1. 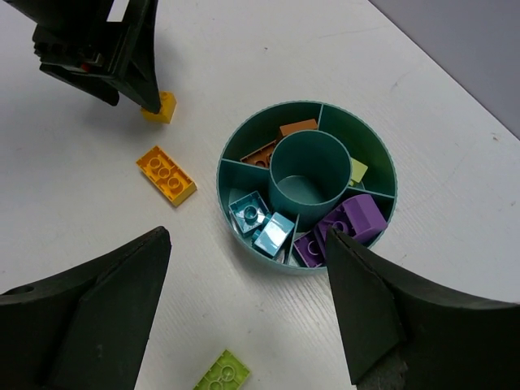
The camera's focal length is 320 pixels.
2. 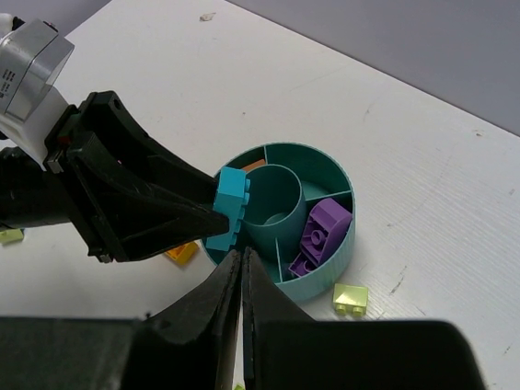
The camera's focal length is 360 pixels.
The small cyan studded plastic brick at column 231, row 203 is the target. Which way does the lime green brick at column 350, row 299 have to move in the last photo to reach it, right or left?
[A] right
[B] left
[B] left

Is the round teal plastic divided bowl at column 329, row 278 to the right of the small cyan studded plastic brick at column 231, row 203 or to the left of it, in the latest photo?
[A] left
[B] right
[B] right

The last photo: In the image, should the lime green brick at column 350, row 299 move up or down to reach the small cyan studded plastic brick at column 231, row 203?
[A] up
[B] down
[A] up

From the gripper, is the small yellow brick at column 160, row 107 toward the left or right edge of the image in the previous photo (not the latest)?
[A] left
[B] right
[A] left

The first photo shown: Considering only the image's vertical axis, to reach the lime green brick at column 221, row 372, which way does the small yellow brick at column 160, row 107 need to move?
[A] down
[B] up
[A] down

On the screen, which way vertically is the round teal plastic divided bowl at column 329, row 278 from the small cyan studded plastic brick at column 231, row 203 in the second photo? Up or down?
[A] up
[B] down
[B] down

